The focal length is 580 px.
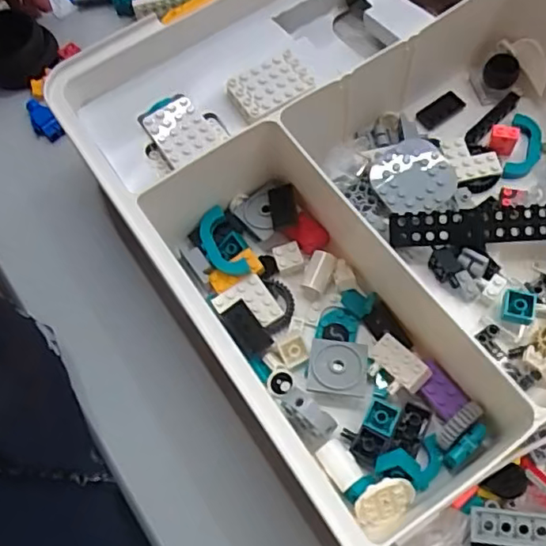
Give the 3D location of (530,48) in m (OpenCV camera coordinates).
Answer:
(0.172, -0.149, 0.384)

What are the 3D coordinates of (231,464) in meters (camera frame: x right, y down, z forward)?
(-0.023, 0.108, 0.325)

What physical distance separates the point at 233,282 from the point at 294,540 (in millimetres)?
146

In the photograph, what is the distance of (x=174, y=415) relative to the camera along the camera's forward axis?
0.345 metres

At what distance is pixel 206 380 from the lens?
34.8cm

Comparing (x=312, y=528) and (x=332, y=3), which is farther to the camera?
(x=332, y=3)

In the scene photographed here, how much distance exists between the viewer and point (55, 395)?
32.5 cm

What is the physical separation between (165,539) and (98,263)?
182 mm

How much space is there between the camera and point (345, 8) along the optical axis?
408 millimetres

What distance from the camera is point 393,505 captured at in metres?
0.285

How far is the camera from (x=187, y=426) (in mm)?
340

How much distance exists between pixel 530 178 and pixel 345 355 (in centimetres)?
16.8

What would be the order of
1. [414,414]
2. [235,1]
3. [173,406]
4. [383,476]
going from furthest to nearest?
1. [235,1]
2. [173,406]
3. [414,414]
4. [383,476]

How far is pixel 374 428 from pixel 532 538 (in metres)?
0.088

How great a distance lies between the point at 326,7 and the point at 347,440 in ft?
0.963

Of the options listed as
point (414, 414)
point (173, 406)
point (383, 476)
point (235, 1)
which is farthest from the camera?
point (235, 1)

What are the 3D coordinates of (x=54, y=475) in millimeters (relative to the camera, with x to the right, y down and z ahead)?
(-101, 93, 266)

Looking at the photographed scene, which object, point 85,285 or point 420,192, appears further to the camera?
point 85,285

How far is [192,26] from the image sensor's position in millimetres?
387

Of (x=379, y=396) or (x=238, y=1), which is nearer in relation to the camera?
(x=379, y=396)

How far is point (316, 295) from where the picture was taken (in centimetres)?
34.4

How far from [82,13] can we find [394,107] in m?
0.286

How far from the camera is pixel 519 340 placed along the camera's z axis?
1.073 ft
